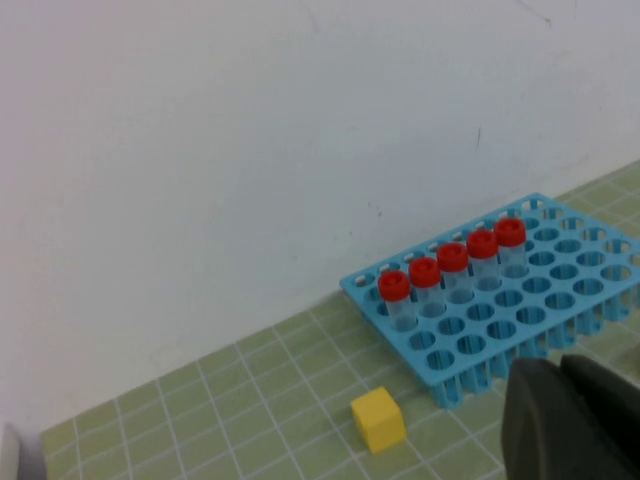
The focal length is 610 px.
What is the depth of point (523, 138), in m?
0.754
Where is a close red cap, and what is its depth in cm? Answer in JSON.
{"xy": [423, 269], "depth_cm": 59.3}
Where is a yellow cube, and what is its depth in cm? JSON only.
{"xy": [376, 412], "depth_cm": 55.0}
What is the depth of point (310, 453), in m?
0.578
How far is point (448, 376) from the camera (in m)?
0.543
